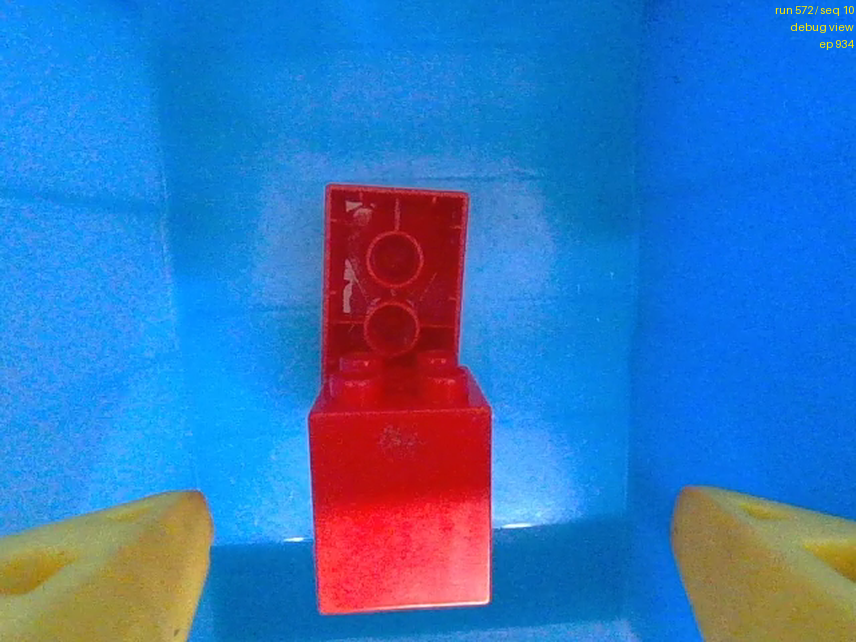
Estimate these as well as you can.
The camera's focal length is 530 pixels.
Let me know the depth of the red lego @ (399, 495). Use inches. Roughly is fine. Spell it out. Four inches.
